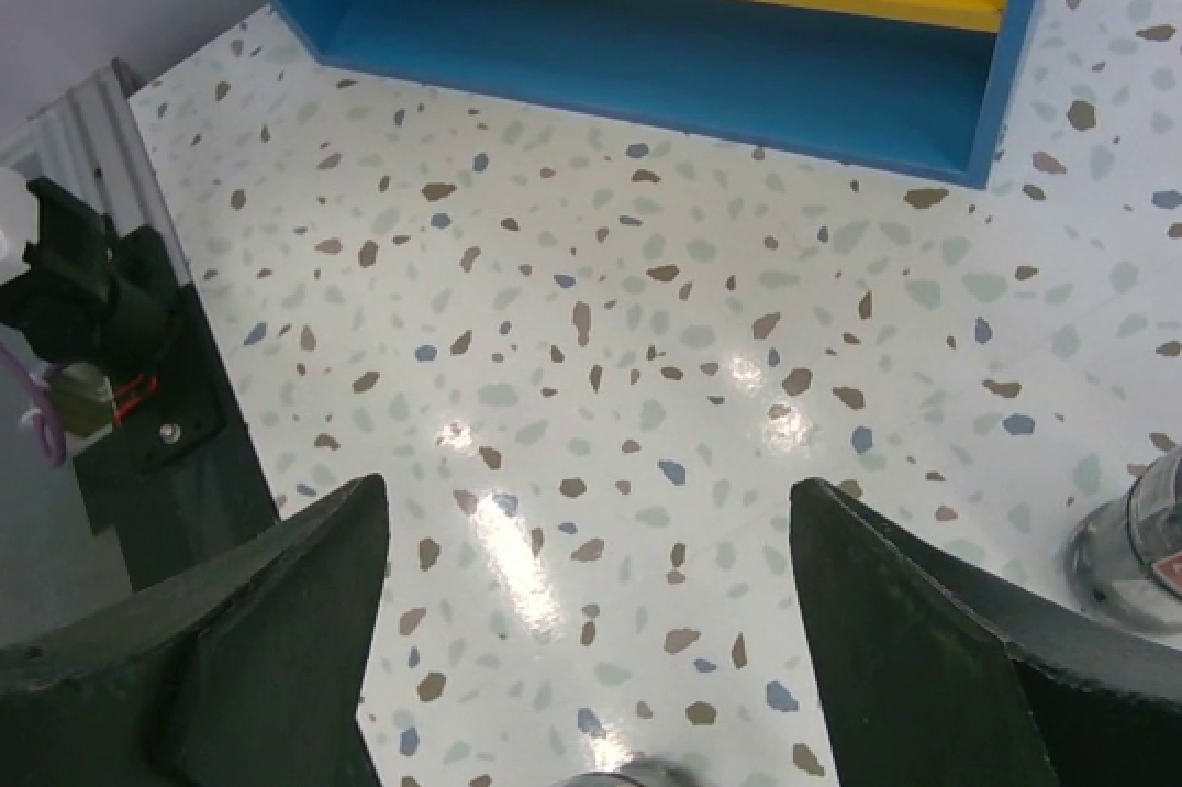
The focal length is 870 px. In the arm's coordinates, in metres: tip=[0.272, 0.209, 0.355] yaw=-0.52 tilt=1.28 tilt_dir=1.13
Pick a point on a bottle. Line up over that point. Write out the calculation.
Bottle: at (1180, 555)
Going straight down, the gripper lands at: (758, 666)
Error right in the picture ≈ 0.156 m
Error up in the picture ≈ 0.019 m
Picture right, in the arm's axes = (cos(yaw), sin(yaw)) = (cos(-0.52), sin(-0.52)) = (0.868, -0.497)
Picture up, in the arm's axes = (-sin(yaw), cos(yaw)) = (0.497, 0.868)
Move = error right × picture right + error up × picture up = 0.156 × (0.868, -0.497) + 0.019 × (0.497, 0.868) = (0.145, -0.061) m
Target = tip + move = (0.272, 0.209) + (0.145, -0.061) = (0.417, 0.148) m
Distance to move = √(0.145² + (-0.061)²) = 0.157 m
Lined up already (within 0.02 m)? 0.157 ≥ 0.02, so no
